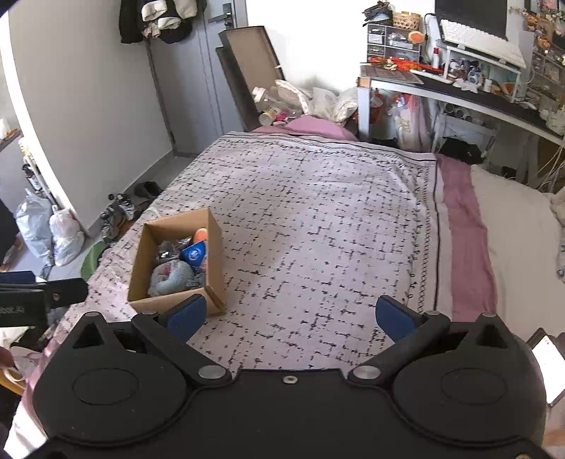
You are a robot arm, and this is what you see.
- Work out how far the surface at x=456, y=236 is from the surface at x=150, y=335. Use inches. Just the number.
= 24.3
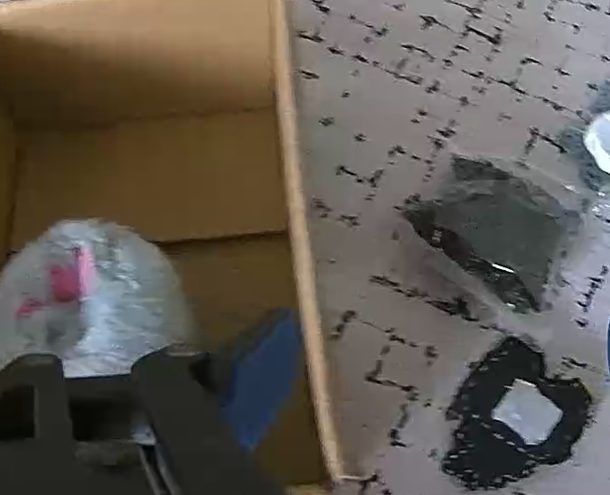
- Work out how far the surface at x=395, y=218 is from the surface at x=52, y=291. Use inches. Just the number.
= 6.5
